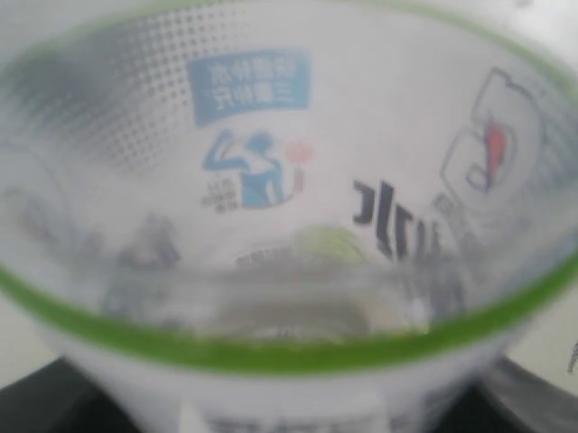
Estimate the camera's range to point column 557, row 42. Give it in millimeters. Leave out the unit.
Answer:
253
